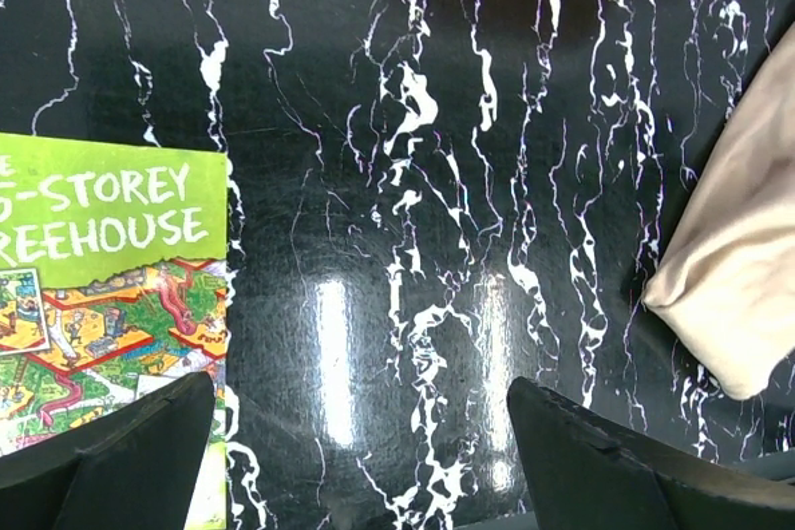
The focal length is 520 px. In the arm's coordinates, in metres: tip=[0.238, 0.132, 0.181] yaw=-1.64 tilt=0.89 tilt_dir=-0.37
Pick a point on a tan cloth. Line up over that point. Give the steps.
Tan cloth: pixel (722, 288)
Where the gripper would land: (265, 348)
Error right in the picture ≈ 0.342 m
Error up in the picture ≈ 0.045 m
Picture right, in the arm's axes = (cos(yaw), sin(yaw)) = (cos(-1.64), sin(-1.64)) = (-0.069, -0.998)
Picture up, in the arm's axes = (-sin(yaw), cos(yaw)) = (0.998, -0.069)
Move = error right × picture right + error up × picture up = 0.342 × (-0.069, -0.998) + 0.045 × (0.998, -0.069) = (0.021, -0.344) m
New position = tip + move = (0.238, 0.132) + (0.021, -0.344) = (0.259, -0.212) m
Distance to move = √(0.021² + (-0.344)²) = 0.345 m
Lined up before the move (within 0.02 m)? 0.345 ≥ 0.02, so no
